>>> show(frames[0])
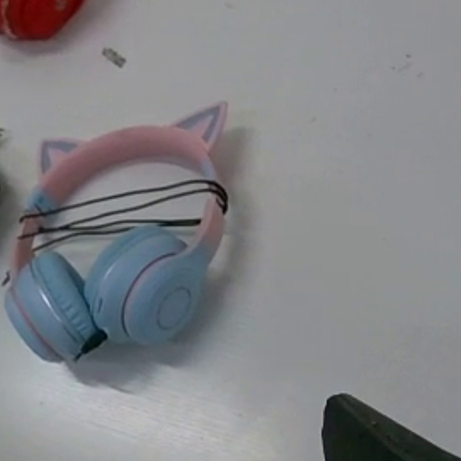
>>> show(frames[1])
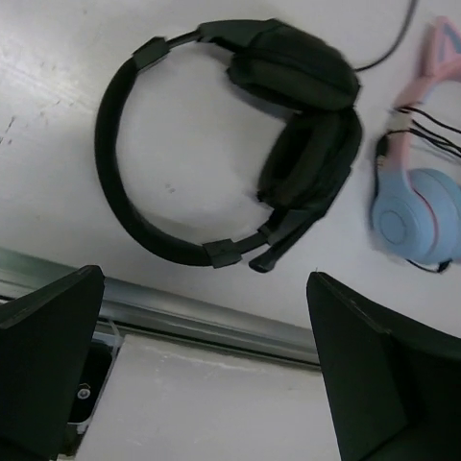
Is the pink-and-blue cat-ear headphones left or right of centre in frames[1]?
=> right
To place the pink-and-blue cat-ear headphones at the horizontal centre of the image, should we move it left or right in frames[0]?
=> right
